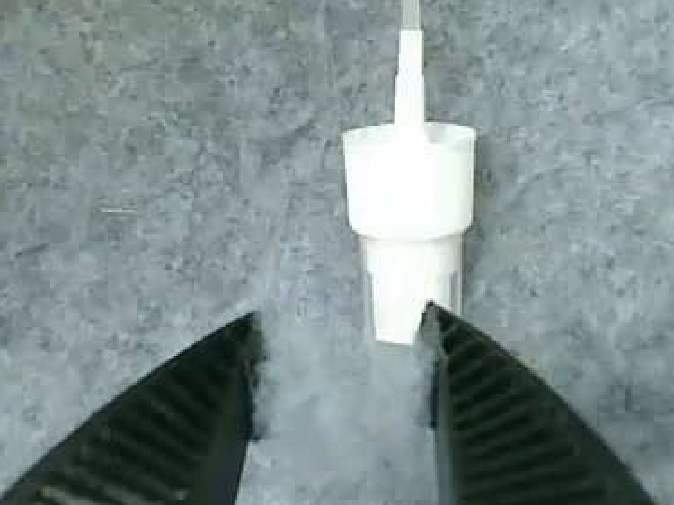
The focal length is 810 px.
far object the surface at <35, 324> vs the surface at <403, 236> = the surface at <35, 324>
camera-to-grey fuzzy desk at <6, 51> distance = 0.159 metres
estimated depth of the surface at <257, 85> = 0.153 metres
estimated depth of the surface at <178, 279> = 0.165 metres
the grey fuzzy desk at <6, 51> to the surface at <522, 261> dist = 0.109 metres
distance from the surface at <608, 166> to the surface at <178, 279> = 0.086 metres
